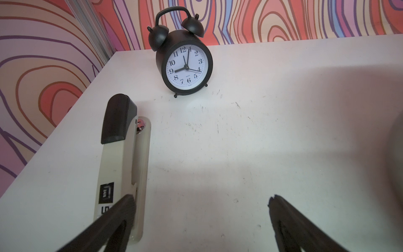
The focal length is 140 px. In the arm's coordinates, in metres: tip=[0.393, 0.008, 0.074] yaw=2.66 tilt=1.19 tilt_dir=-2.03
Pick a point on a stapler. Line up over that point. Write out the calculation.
Stapler: at (121, 152)
Spot straight below the gripper: (206, 221)
Gap right in the picture ~ -0.084 m
Gap up in the picture ~ 0.051 m
Picture right, in the arm's axes = (cos(yaw), sin(yaw)) = (cos(2.66), sin(2.66)) = (-0.886, 0.463)
Picture up, in the arm's axes = (-sin(yaw), cos(yaw)) = (-0.463, -0.886)
Move = gap right * picture right + gap up * picture up = -0.084 * (-0.886, 0.463) + 0.051 * (-0.463, -0.886) = (0.051, -0.084) m
Goal = tip + move = (0.393, 0.008) + (0.051, -0.084) = (0.444, -0.076) m
Distance to move = sqrt(0.051**2 + (-0.084)**2) = 0.098 m
Lined up already (within 0.02 m)? 0.098 >= 0.02, so no
